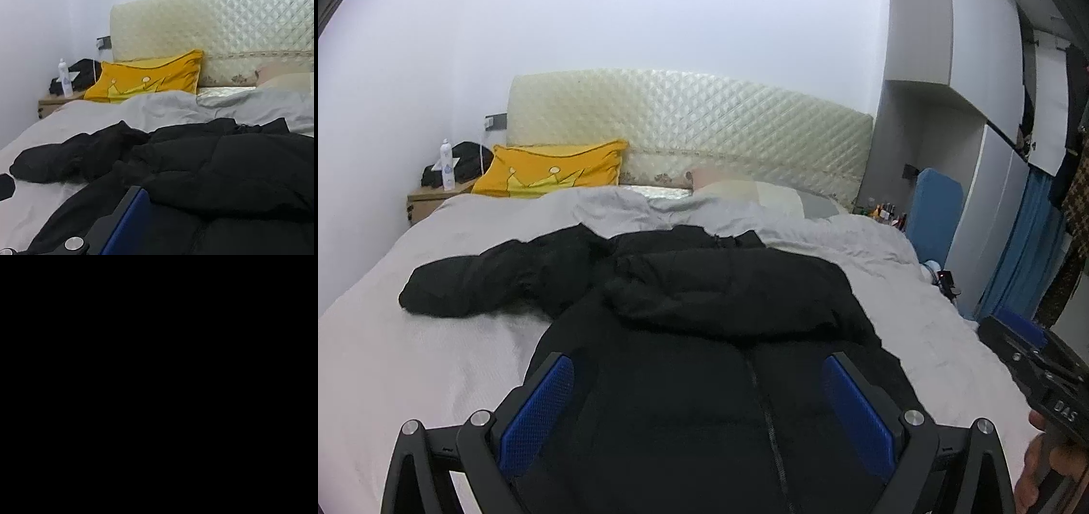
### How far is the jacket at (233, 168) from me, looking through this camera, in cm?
Its depth is about 43.4 centimeters.

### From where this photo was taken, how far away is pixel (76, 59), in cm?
I'd say 194.9 centimeters.

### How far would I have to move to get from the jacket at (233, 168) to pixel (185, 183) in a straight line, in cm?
That's roughly 8.5 centimeters.

